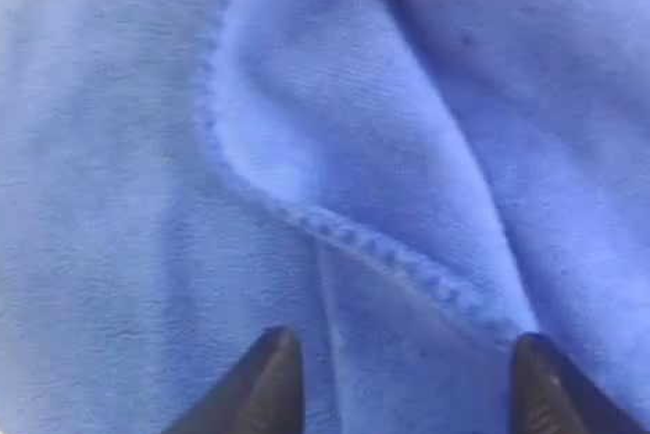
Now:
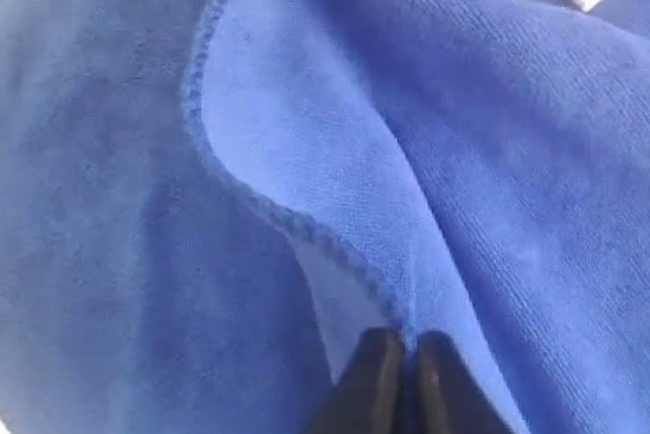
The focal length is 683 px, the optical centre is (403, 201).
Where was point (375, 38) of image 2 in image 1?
[423, 5]
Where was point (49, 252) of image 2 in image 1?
[57, 264]
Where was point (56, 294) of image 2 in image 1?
[66, 312]
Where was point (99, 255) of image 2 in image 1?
[110, 268]
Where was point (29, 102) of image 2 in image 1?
[31, 92]
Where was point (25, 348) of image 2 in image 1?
[35, 372]
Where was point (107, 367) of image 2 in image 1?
[122, 397]
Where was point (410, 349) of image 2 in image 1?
on the gripper
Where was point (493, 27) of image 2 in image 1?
out of view
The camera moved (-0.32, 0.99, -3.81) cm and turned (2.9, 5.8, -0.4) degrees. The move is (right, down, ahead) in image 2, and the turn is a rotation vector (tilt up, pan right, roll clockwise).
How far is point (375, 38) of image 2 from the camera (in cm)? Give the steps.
In image 1: (423, 5)
Lens distortion: small
With the camera's turn undone = (423, 5) rotated by (-2.9, -5.8, 0.4) degrees = (355, 41)
Parallax in x = 355 - 375 = -20 px
Pixels from centre = 355 - 403 = -48 px
Depth = (focal length * move right - pixels from centre * move ahead) / parallax = (683 * (-0.32) - (-48) * (-3.81)) / (-20) = (-218.56 - 182.88) / (-20) = -401.44 / (-20) = 20.1 cm
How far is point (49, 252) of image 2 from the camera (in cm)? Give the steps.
In image 1: (57, 264)
Lens distortion: small
With the camera's turn undone = (57, 264) rotated by (-2.9, -5.8, 0.4) degrees = (-38, 301)
Parallax in x = -38 - 49 = -87 px
Pixels from centre = -38 - 403 = -441 px
Depth = (focal length * move right - pixels from centre * move ahead) / parallax = (683 * (-0.32) - (-441) * (-3.81)) / (-87) = (-218.56 - 1680.21) / (-87) = -1898.77 / (-87) = 21.8 cm
